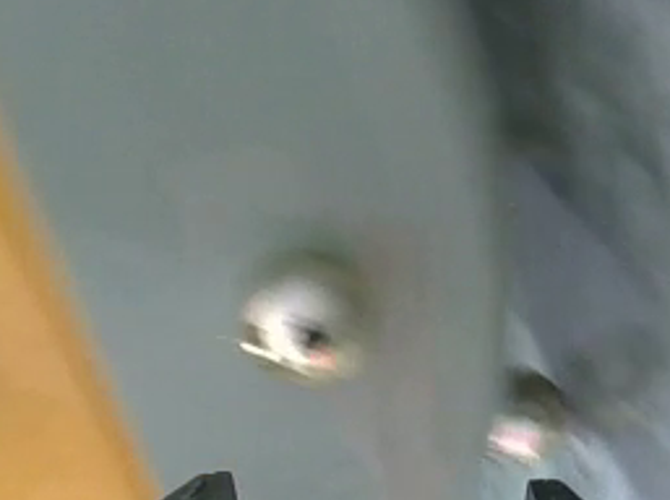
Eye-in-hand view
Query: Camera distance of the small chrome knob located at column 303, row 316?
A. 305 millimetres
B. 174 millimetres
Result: B
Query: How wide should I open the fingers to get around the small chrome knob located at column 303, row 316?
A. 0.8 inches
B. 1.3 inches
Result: A
